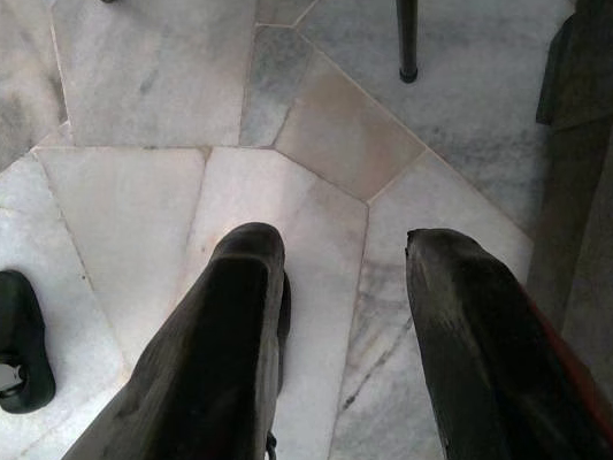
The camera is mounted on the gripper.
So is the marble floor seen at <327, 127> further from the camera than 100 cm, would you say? Nope.
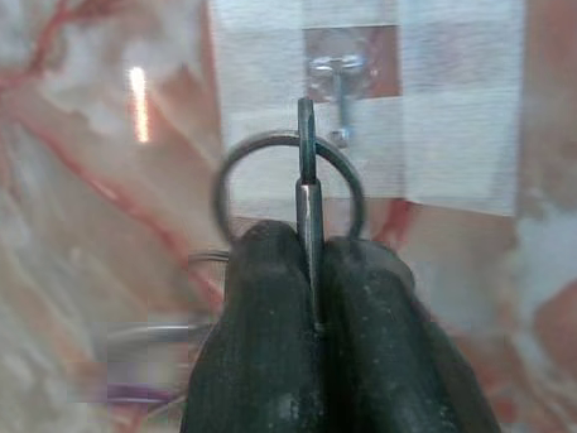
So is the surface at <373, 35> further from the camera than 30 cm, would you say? Nope.
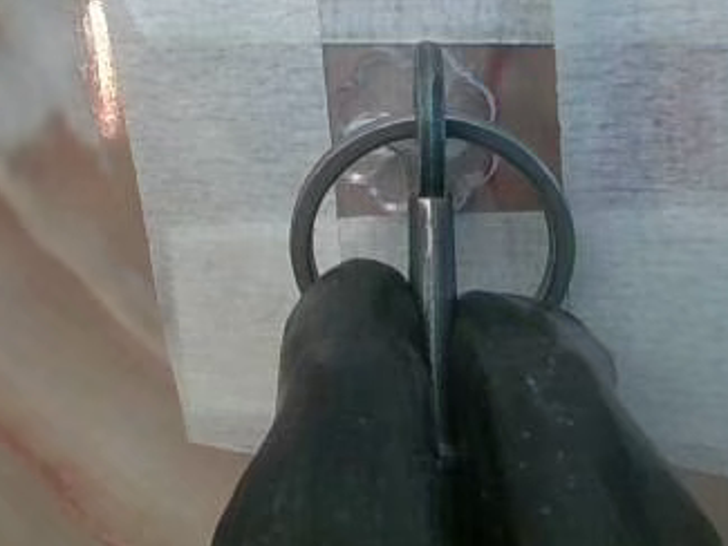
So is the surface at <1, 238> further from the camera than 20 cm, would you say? Nope.
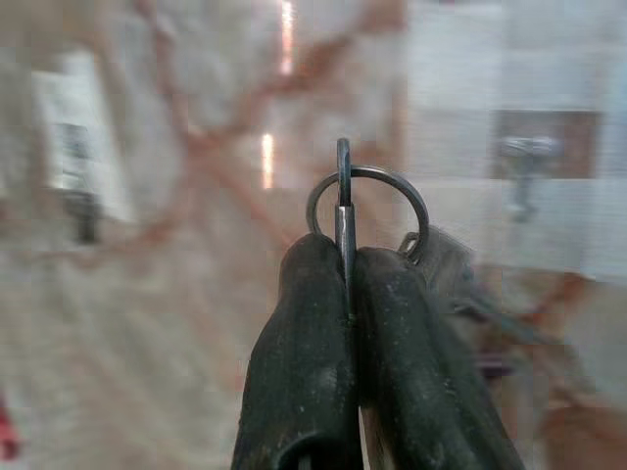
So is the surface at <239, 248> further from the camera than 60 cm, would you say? Nope.
